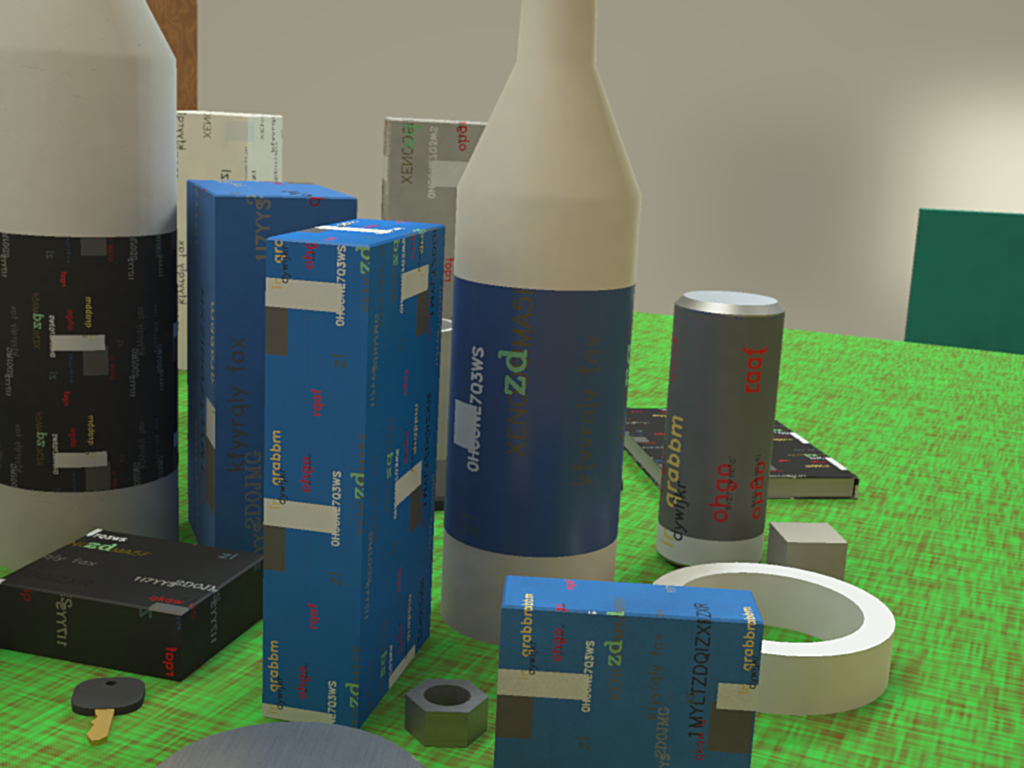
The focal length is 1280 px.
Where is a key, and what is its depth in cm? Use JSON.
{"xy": [106, 703], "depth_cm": 45.9}
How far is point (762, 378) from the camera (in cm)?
60.5
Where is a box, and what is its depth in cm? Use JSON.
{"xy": [132, 603], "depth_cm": 48.5}
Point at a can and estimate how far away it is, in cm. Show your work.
Pixel: (719, 427)
Edge pixels: (665, 427), (773, 435)
Apparent size = √((773 - 665)² + (435 - 427)²) = 108 px
Actual size ≈ 5.2 cm
Depth = focal length · actual size / apparent size = 1280 · 5.2 / 108 = 61.6 cm
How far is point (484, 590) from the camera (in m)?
0.53
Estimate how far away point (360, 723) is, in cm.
45.5
